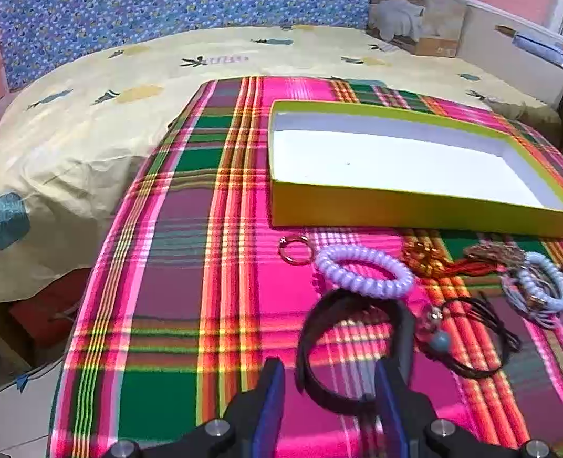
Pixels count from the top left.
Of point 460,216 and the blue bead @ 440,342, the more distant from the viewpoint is point 460,216.
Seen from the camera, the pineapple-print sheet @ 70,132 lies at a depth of 487 mm.
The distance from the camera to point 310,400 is 125 mm.
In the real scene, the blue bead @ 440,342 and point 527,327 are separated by 78 mm, point to point.
